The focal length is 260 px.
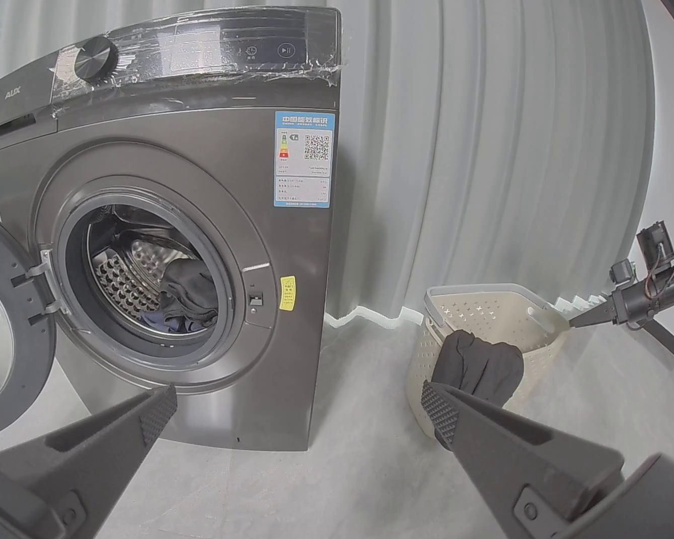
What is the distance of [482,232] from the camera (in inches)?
41.00

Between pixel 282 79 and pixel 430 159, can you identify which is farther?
pixel 430 159

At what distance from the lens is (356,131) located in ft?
2.52

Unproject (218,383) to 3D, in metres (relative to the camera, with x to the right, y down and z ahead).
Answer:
(-0.210, 0.213, 0.428)

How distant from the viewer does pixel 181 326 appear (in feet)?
1.60

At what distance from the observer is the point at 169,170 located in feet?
0.87

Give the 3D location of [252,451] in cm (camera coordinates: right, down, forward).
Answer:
(-19.3, 46.0, 55.6)

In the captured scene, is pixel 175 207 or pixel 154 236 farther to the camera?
pixel 154 236

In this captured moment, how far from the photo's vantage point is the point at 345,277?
991 mm

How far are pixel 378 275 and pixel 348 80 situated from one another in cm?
73.2

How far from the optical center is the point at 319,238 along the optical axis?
32.8cm

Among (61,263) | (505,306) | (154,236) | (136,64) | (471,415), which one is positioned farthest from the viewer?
(505,306)

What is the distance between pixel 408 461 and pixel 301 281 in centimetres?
58.1

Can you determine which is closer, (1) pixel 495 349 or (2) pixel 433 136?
(1) pixel 495 349

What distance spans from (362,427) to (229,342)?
0.49 metres

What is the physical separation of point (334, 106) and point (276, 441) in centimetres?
65.2

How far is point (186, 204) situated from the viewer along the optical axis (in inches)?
11.45

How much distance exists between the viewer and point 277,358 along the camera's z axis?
40.9cm

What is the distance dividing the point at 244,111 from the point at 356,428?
758 mm

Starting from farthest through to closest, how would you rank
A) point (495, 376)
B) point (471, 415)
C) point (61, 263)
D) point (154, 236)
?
point (154, 236), point (495, 376), point (61, 263), point (471, 415)

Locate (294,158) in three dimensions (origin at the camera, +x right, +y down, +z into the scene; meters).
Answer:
(-0.046, -0.126, 0.279)

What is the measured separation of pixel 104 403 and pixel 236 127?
0.69 m

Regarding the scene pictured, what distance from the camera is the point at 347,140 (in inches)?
31.26
